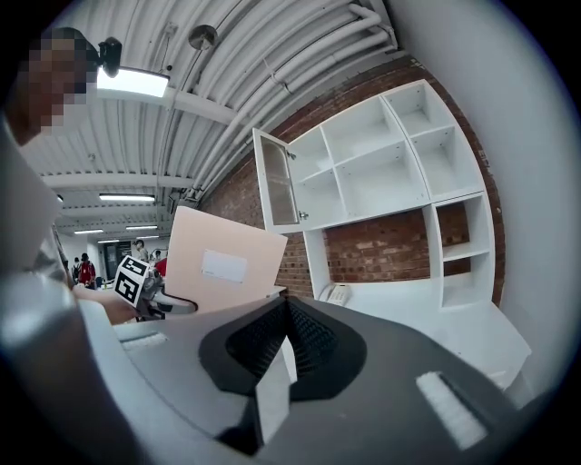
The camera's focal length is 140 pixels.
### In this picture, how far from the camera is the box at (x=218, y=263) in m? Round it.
I'd say 0.25 metres.

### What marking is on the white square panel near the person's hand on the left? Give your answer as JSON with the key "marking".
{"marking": "a black and white square marker pattern"}

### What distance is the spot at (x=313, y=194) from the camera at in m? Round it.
It's 1.01 metres away.

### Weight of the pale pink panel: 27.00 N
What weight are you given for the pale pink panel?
The pale pink panel's weight is given as 27.00 N.

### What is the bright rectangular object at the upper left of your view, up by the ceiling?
It is a ceiling light that is switched on.

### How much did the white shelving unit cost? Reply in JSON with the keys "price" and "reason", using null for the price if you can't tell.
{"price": null, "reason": "The price can't be told from the photo."}

